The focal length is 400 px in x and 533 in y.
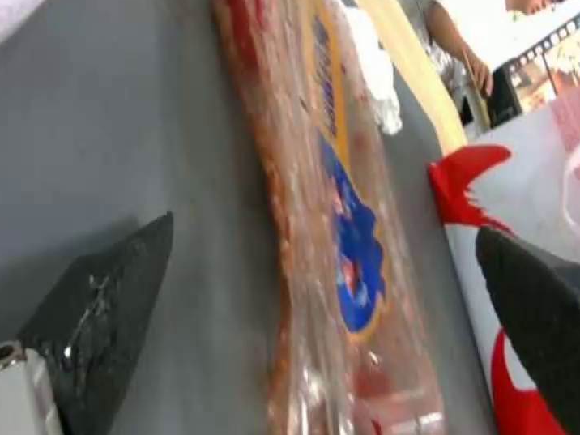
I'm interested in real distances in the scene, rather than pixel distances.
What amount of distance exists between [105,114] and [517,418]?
14.54 inches

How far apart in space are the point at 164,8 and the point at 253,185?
0.214 feet

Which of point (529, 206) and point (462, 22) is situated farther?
point (462, 22)

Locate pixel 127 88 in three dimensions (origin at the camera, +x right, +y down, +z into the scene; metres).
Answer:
(-0.055, -0.033, 0.134)

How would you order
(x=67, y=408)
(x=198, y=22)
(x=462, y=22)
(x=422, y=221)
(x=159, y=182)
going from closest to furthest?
(x=67, y=408), (x=159, y=182), (x=198, y=22), (x=422, y=221), (x=462, y=22)

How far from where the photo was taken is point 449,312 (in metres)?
0.35

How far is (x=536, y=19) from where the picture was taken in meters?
1.89

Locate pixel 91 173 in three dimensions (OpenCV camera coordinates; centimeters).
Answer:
(-5.7, -0.9, 11.3)

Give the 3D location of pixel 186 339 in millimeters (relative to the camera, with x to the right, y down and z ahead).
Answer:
(-32, 28, 120)

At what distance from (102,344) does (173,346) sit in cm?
3.3

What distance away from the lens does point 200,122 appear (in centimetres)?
15.8

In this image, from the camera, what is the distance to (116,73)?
0.434 ft

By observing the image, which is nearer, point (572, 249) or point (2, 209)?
point (2, 209)

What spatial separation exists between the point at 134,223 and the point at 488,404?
35.4 centimetres

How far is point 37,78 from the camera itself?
10.9 centimetres

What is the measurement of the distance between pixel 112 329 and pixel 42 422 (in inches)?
0.98

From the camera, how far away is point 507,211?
1.212 feet

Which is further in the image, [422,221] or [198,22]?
[422,221]

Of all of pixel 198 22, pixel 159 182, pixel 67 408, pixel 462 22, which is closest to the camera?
pixel 67 408

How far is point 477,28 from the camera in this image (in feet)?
6.51

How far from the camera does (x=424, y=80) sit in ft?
2.19

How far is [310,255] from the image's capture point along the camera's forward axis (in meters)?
0.13
